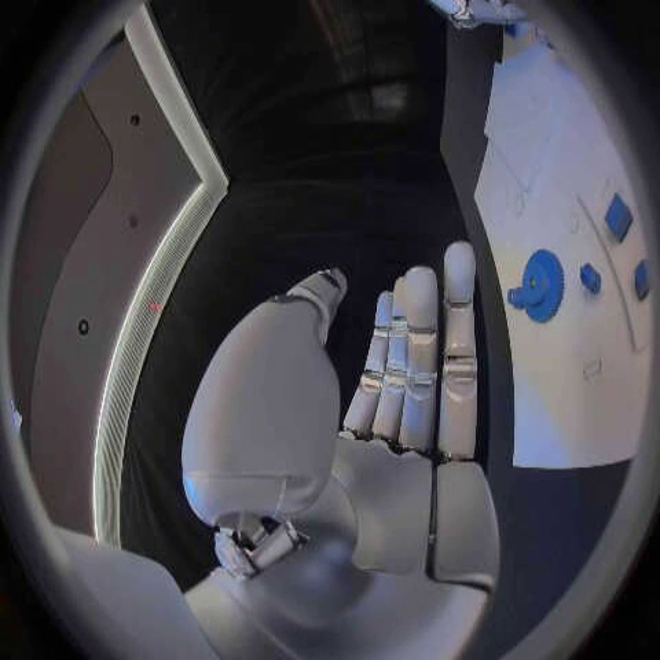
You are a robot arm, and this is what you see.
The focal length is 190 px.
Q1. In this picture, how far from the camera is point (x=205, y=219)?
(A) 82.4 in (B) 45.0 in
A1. B

